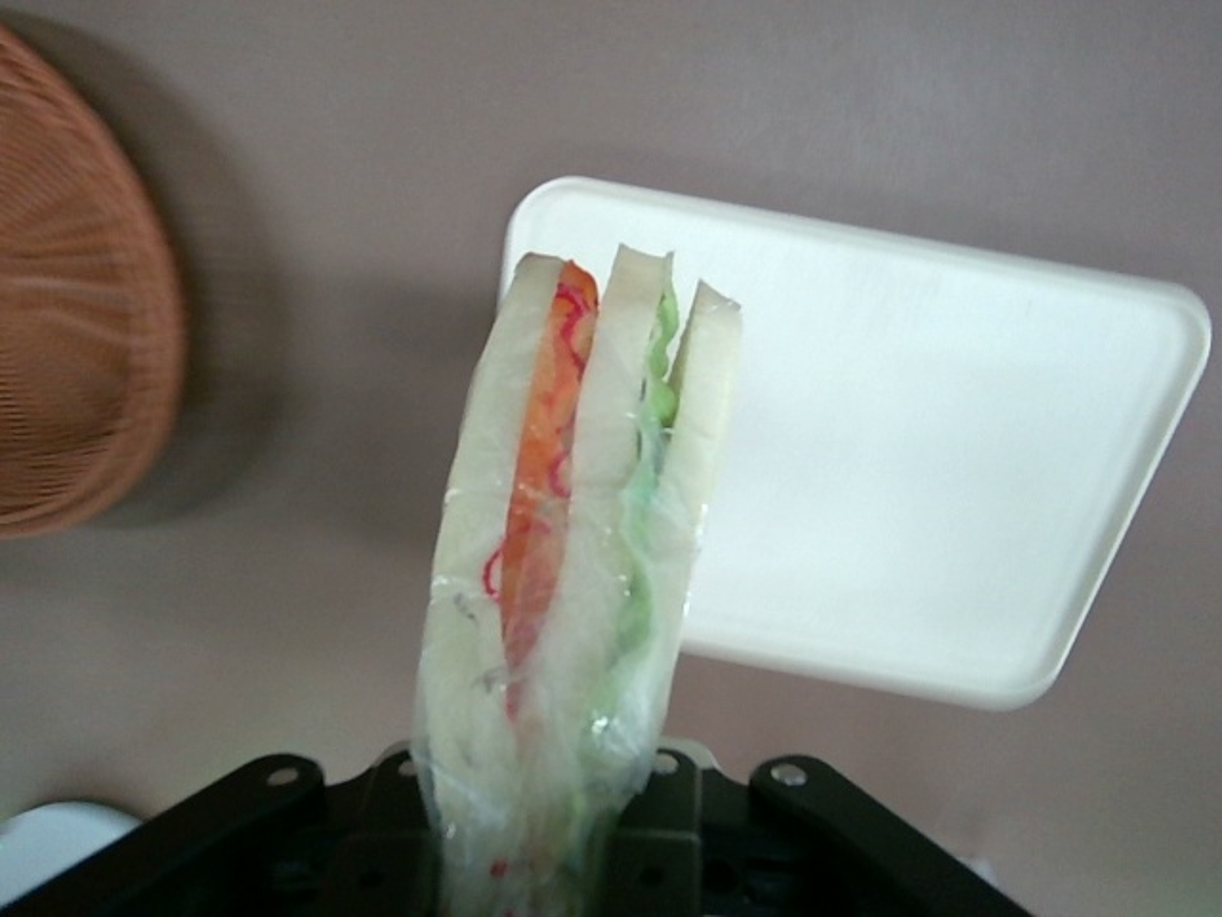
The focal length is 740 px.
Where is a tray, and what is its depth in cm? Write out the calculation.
Position in the image: (917, 478)
Opposite edges: (789, 672), (869, 230)
Apparent size = sqrt((869 - 789)^2 + (672 - 230)^2) = 449 px
Actual size ≈ 27.3 cm
Depth = focal length * actual size / apparent size = 740 * 27.3 / 449 = 45.0 cm
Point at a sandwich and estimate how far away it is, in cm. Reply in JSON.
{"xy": [573, 575], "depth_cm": 10.5}
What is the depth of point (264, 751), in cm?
54.2
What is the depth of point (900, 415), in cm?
41.5
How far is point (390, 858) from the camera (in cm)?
8.8
